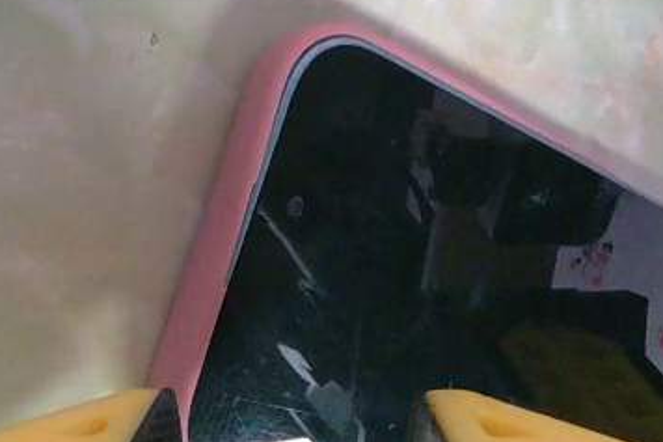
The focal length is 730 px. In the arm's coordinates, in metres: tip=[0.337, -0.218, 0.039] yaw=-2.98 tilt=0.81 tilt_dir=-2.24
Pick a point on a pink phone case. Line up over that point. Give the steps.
Pink phone case: at (198, 329)
Going straight down, the gripper lands at: (237, 355)
Offset right in the picture ≈ -0.005 m
Offset up in the picture ≈ 0.005 m
Picture right, in the arm's axes = (cos(yaw), sin(yaw)) = (cos(-2.98), sin(-2.98)) = (-0.987, -0.161)
Picture up, in the arm's axes = (-sin(yaw), cos(yaw)) = (0.161, -0.987)
Move = offset right * picture right + offset up * picture up = -0.005 * (-0.987, -0.161) + 0.005 * (0.161, -0.987) = (0.006, -0.004) m
Target = tip + move = (0.337, -0.218) + (0.006, -0.004) = (0.343, -0.222) m
Distance to move = sqrt(0.006^2 + (-0.004)^2) = 0.007 m
Lined up before the move (within 0.02 m)? 0.007 < 0.02, so yes
